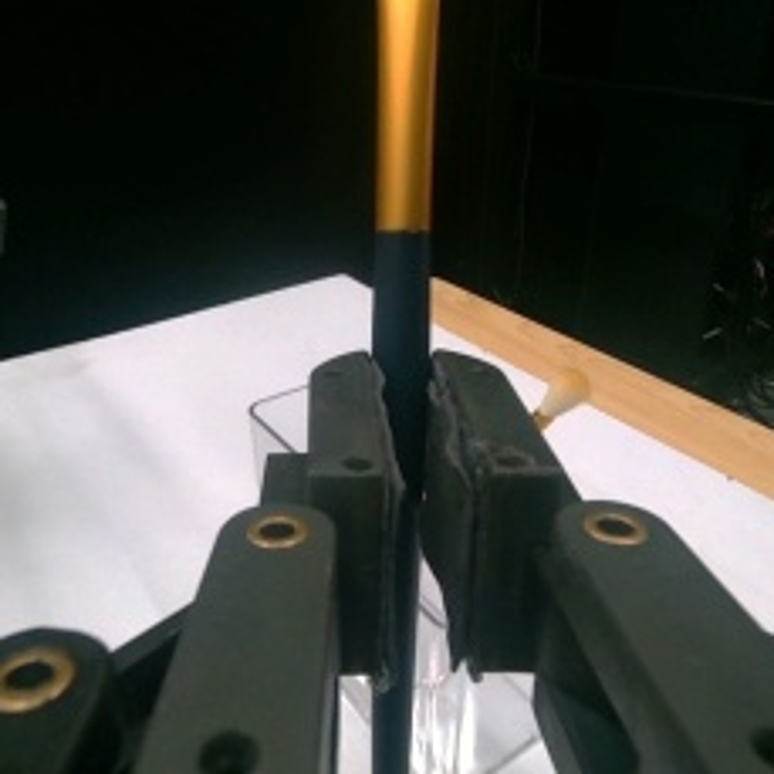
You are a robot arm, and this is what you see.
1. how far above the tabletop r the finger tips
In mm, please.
192mm
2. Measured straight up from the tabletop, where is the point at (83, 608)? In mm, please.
0mm
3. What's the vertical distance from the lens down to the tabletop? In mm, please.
250mm
